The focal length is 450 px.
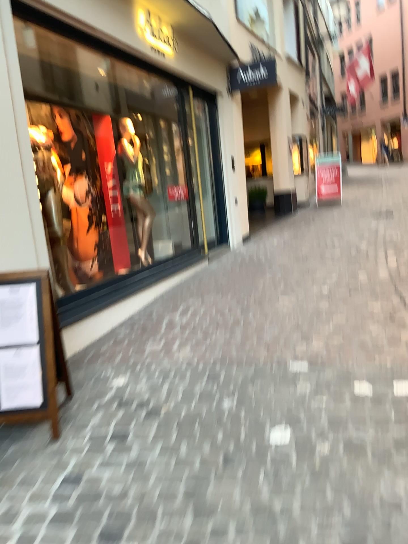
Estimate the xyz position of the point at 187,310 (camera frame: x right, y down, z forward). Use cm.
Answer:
(-15, 42, 426)

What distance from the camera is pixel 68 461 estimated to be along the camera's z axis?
2.09 meters

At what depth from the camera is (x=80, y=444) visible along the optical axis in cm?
221

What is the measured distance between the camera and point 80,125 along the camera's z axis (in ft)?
16.2

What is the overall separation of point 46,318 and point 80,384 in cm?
76

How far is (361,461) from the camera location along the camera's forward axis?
197 centimetres

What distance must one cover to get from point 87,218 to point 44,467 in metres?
3.22

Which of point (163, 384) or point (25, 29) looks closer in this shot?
point (163, 384)

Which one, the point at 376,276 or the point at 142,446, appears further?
the point at 376,276

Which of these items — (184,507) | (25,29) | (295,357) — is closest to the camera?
(184,507)

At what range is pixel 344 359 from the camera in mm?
3002

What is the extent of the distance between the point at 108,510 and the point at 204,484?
0.39 meters

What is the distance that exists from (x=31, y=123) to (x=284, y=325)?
277 centimetres

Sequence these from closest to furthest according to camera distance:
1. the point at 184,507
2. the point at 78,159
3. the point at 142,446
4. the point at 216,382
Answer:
the point at 184,507 < the point at 142,446 < the point at 216,382 < the point at 78,159

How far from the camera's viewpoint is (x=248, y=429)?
7.38ft

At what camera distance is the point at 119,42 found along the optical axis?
4.13m

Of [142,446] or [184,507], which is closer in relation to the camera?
[184,507]

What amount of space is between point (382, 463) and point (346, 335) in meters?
1.50

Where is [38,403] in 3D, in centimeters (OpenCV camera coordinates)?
(-82, 69, 227)

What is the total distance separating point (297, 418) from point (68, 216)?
3.17m

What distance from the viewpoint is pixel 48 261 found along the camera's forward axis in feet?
13.4

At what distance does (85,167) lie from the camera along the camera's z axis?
16.2 feet

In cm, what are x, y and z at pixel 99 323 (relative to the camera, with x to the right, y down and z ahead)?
(-87, 48, 381)
